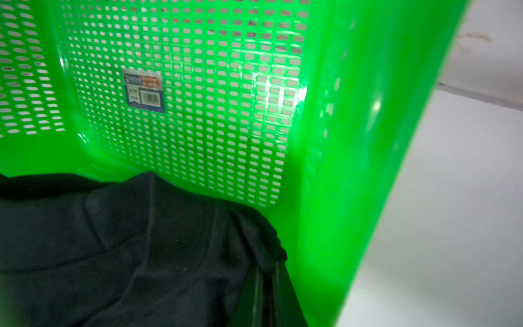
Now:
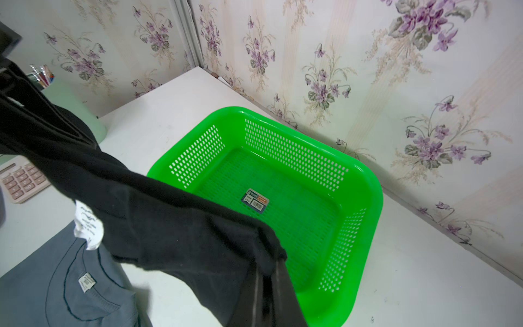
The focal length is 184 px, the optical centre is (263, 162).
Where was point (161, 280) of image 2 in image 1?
out of view
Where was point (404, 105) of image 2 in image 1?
out of view
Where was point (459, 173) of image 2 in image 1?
out of view
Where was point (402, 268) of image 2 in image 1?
out of view
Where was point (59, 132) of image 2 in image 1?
moved
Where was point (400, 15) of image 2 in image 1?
out of view
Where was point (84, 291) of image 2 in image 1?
out of view
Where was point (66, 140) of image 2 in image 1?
moved
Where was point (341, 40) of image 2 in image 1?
out of view
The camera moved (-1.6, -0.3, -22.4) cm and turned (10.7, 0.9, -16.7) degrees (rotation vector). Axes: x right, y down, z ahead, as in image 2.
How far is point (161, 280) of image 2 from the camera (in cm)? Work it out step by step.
Match in image 1: out of view, so can't triangulate
Depth by eye ≈ 32.5 cm
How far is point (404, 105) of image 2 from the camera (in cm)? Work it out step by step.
Match in image 1: out of view, so can't triangulate
Depth by eye ≈ 32.2 cm
